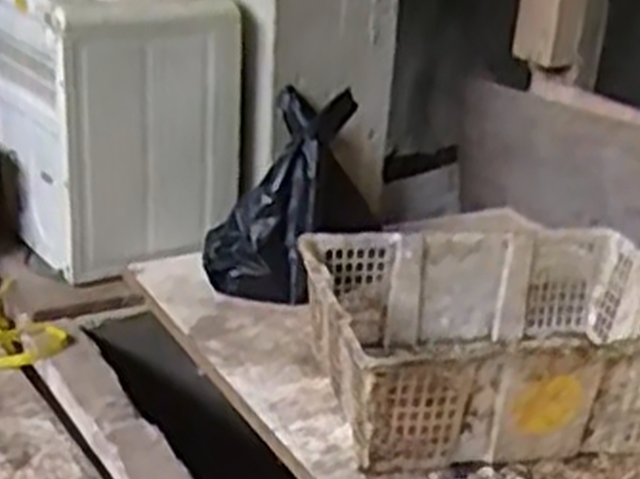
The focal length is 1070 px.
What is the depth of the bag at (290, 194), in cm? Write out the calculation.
Opposite edges: (349, 90), (241, 299)
Physical size ~ 35.4 cm
Size in the image = sqrt((349 - 241)**2 + (299 - 90)**2) = 235 px
Distance = focal length * physical size / size in the image = 1070 * 35.4 / 235 = 161.2 cm
